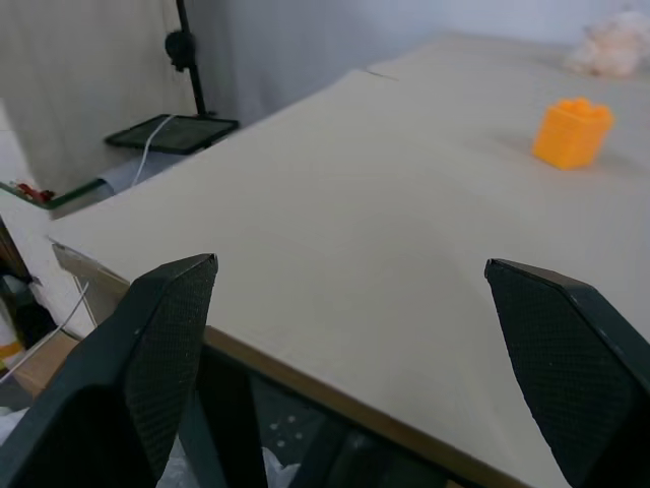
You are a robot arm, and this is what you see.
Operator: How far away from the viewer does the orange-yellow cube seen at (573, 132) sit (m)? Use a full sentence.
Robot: Seen from the camera, the orange-yellow cube seen at (573, 132) lies at a depth of 0.306 meters.
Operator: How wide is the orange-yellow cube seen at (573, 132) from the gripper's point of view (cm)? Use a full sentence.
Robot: The orange-yellow cube seen at (573, 132) has a width of 5.1 centimeters.
